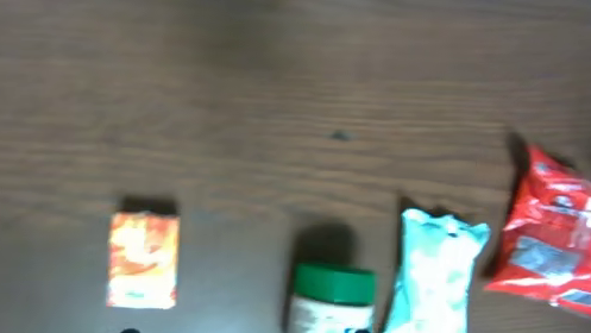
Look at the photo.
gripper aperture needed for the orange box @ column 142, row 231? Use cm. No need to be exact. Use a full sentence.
The estimated width of the orange box @ column 142, row 231 is 5 cm.
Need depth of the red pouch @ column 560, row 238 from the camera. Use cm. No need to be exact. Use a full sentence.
The camera sees the red pouch @ column 560, row 238 at a depth of 35 cm.
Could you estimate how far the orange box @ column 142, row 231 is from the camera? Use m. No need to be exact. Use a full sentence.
In this image, the depth of the orange box @ column 142, row 231 is roughly 0.31 m.
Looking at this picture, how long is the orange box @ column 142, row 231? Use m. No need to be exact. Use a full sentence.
The object referred to as the orange box @ column 142, row 231 is roughly 0.08 m long.
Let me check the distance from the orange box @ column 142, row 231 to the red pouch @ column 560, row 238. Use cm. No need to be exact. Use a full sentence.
The segment joining the orange box @ column 142, row 231 and the red pouch @ column 560, row 238 has a length of 38 cm.
